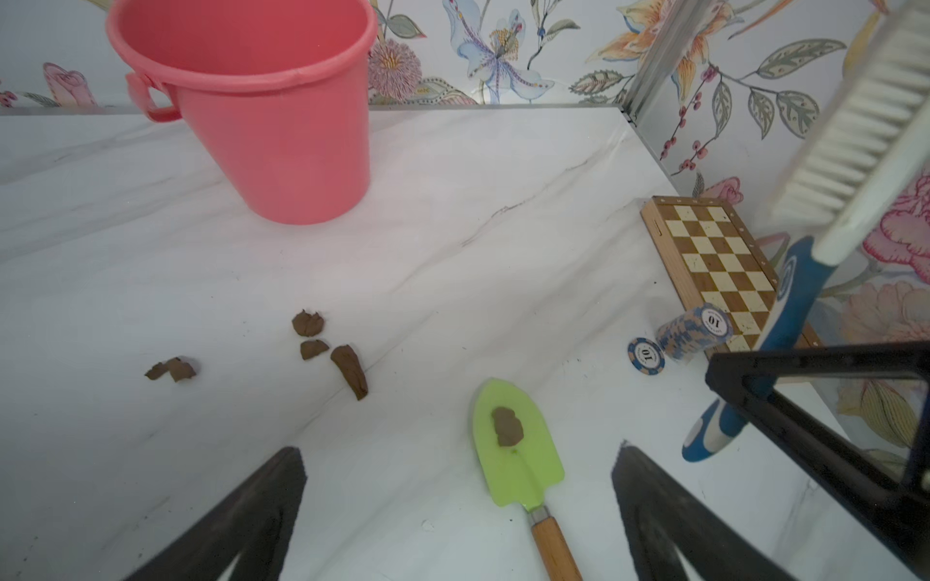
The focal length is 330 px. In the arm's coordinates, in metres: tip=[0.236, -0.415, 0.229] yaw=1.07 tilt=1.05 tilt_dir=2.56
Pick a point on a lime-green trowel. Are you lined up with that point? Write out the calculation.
Lime-green trowel: pixel (523, 468)
Where the gripper would land, going straight down: (425, 496)
Offset right in the image ≈ 0.084 m
Offset up in the image ≈ 0.019 m
Image right, in the arm's axes = (cos(yaw), sin(yaw)) = (cos(1.07), sin(1.07)) = (0.480, 0.877)
Image up, in the arm's axes = (-sin(yaw), cos(yaw)) = (-0.877, 0.480)
Move = offset right × image right + offset up × image up = 0.084 × (0.480, 0.877) + 0.019 × (-0.877, 0.480) = (0.024, 0.083) m
New position = tip + move = (0.236, -0.415) + (0.024, 0.083) = (0.260, -0.332) m
Length of the move = √(0.024² + 0.083²) = 0.086 m
Lined up (within 0.02 m)? 0.086 ≥ 0.02, so no
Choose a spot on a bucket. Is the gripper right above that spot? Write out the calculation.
Bucket: pixel (261, 126)
Where the gripper would land, going straight down: (425, 496)
Offset right in the image ≈ -0.155 m
Offset up in the image ≈ 0.240 m
Image right, in the arm's axes = (cos(yaw), sin(yaw)) = (cos(1.07), sin(1.07)) = (0.480, 0.877)
Image up, in the arm's axes = (-sin(yaw), cos(yaw)) = (-0.877, 0.480)
Move = offset right × image right + offset up × image up = -0.155 × (0.480, 0.877) + 0.240 × (-0.877, 0.480) = (-0.285, -0.021) m
New position = tip + move = (0.236, -0.415) + (-0.285, -0.021) = (-0.049, -0.436) m
Length of the move = √((-0.285)² + (-0.021)²) = 0.286 m
Lined up (within 0.02 m)? 0.286 ≥ 0.02, so no
